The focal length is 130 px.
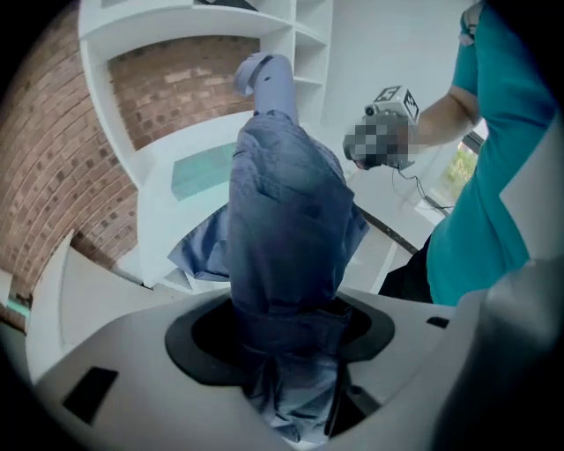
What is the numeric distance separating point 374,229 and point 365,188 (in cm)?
40.4

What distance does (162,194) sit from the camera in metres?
0.28

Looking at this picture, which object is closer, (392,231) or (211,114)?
(211,114)

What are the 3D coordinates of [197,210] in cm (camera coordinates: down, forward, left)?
(-2.8, 25.0, 17.4)

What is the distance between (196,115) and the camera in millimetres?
488

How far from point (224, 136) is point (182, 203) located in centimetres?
40.1

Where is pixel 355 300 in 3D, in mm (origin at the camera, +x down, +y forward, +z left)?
(49, 72, -47)

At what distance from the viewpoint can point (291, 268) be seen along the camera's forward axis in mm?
68

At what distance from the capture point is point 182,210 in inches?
9.78

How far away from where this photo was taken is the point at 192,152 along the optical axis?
43.0cm

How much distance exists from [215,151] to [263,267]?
412 mm

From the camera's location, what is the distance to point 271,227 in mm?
66

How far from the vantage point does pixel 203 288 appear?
0.27 meters

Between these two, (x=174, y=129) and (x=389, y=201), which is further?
(x=389, y=201)

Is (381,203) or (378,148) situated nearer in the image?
(378,148)

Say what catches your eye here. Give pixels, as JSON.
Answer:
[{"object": "umbrella", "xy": [282, 212]}]

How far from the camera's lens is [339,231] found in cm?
7.3

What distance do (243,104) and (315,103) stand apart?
1.488 ft
